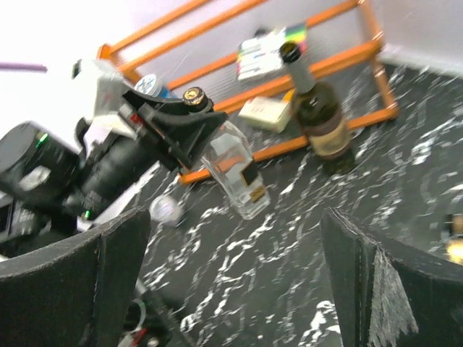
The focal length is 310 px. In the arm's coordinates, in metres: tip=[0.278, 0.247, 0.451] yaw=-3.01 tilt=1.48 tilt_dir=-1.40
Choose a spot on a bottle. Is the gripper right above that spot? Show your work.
Bottle: pixel (316, 105)
Spot straight below the gripper: (362, 331)
Offset right in the image ≈ 0.020 m, ignoring height (the point only appears left of the landing spot because of the viewpoint)
Offset up in the image ≈ 0.268 m
Image right, in the arm's axes = (cos(yaw), sin(yaw)) = (cos(-3.01), sin(-3.01)) = (-0.991, -0.131)
Image up, in the arm's axes = (-sin(yaw), cos(yaw)) = (0.131, -0.991)
Move = offset right × image right + offset up × image up = 0.020 × (-0.991, -0.131) + 0.268 × (0.131, -0.991) = (0.015, -0.268) m
Target = tip + move = (0.278, 0.247) + (0.015, -0.268) = (0.293, -0.021) m
Distance to move = √(0.015² + (-0.268)²) = 0.268 m
Lined up (within 0.02 m)? 0.268 ≥ 0.02, so no
